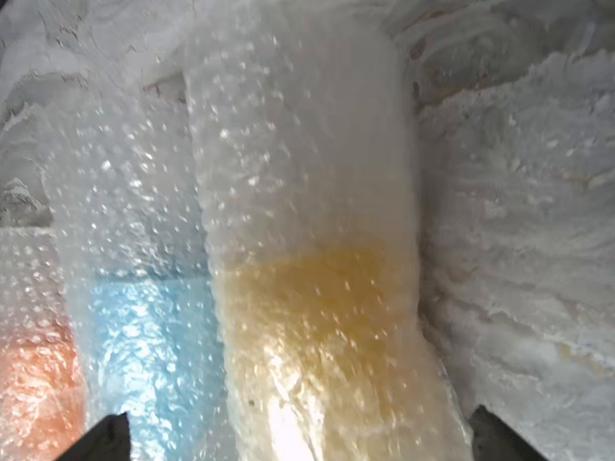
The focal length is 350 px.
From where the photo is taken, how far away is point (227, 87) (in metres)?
0.134

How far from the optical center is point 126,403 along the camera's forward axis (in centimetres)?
17.6

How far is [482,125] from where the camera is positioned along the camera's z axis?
0.173m

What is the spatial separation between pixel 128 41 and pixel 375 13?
8.65 inches

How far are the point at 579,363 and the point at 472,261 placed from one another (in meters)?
0.058

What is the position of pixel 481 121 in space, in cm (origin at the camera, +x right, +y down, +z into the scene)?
(8.5, -5.0, 17.3)

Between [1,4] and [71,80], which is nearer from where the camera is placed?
[71,80]

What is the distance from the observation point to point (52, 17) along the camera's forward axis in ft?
1.180

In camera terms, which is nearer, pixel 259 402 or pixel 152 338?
pixel 259 402

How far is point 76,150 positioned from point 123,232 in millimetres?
46

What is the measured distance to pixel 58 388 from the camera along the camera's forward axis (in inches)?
9.25

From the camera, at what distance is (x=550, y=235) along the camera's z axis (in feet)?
0.519

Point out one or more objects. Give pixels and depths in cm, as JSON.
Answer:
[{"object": "yellow tube", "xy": [322, 364], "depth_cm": 12.4}]

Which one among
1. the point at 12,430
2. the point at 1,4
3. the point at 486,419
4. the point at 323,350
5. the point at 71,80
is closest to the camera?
the point at 486,419

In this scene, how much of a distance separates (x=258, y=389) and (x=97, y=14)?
353 millimetres

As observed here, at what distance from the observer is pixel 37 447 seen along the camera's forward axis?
22.6cm

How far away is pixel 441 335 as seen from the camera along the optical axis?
0.178 meters

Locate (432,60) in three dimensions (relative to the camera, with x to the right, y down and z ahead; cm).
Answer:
(6.5, -8.3, 18.5)
